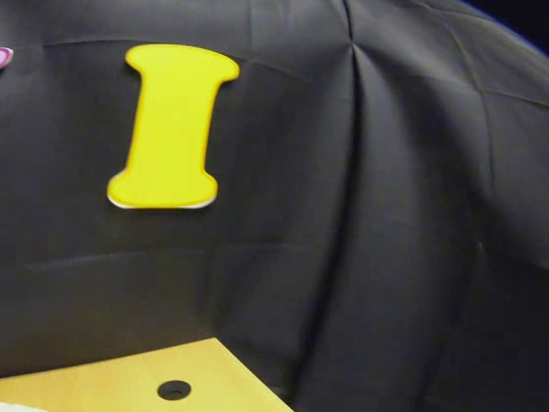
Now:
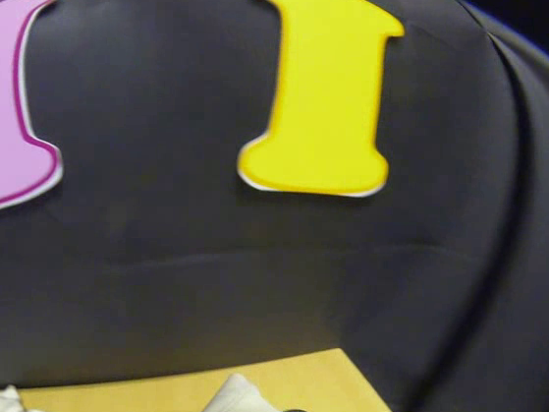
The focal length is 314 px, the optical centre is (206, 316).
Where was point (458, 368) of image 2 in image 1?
[331, 343]
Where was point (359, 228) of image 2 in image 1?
[209, 231]
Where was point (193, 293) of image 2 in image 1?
[84, 286]
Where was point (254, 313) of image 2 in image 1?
[132, 302]
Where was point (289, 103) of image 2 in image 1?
[141, 145]
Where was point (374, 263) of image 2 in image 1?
[223, 257]
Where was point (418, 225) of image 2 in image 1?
[257, 225]
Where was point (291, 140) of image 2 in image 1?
[143, 171]
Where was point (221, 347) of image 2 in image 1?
[111, 335]
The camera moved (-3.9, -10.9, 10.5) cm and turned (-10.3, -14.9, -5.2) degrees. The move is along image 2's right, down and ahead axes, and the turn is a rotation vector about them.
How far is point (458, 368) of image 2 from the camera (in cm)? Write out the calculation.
In image 1: (331, 343)
Lens distortion: too large to triangulate
Estimated depth ≈ 39.9 cm
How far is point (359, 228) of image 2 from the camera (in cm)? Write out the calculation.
In image 1: (209, 231)
Lens distortion: too large to triangulate
Estimated depth ≈ 29.9 cm
